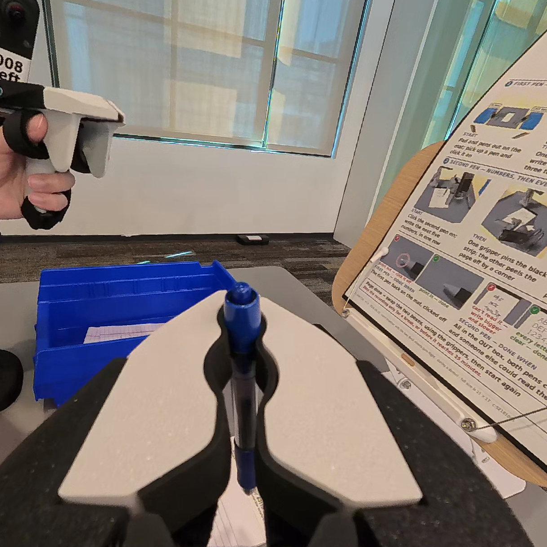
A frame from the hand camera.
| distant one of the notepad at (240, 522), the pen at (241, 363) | the notepad |
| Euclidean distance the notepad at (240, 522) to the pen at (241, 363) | 29.7 cm |
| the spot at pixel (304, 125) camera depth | 338.7 cm |
